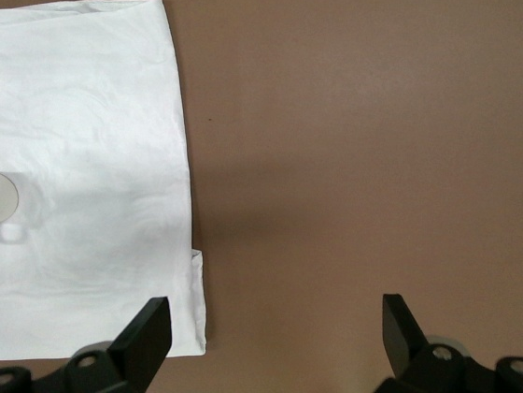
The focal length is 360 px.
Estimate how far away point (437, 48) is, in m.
0.564
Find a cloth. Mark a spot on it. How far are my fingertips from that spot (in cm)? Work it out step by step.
Where the fingertips would meet: at (277, 301), depth ~ 16.4 cm
Cloth: at (85, 111), depth ~ 58.6 cm
Forward = object depth - fingertip depth = 58.6 - 16.4 = 42.2 cm
Right of the fingertips ~ -34.1 cm
Down from the fingertips ~ -15.5 cm
Distance = sqrt(forward**2 + right**2 + down**2) = sqrt(42.2**2 + (-34.1)**2 + (-15.5)**2) = 56.4 cm
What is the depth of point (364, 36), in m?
0.565
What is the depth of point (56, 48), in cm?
57.1
